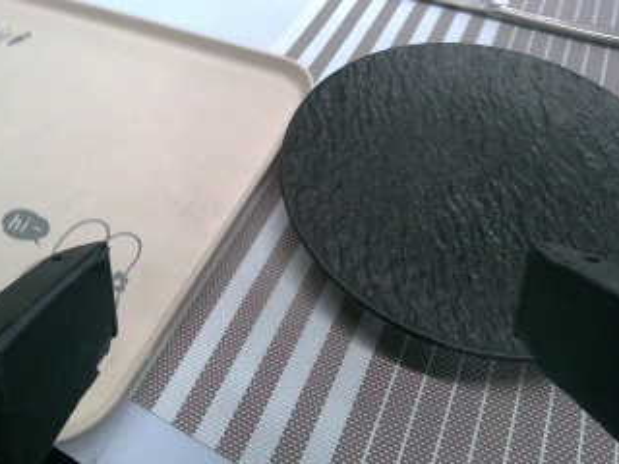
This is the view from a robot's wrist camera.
distance camera point x=453, y=28
Reply in plain English.
That's 33.4 cm.
distance camera point x=612, y=167
Reply in plain English.
That's 24.0 cm.
distance camera point x=465, y=207
Reply in plain English.
That's 22.9 cm.
distance camera point x=175, y=174
Reply in plain English.
That's 25.1 cm.
distance camera point x=33, y=116
Reply in plain English.
That's 27.4 cm.
distance camera point x=178, y=70
Reply in plain English.
That's 30.1 cm.
i need the depth for point x=424, y=76
Reply in plain English.
27.5 cm from the camera.
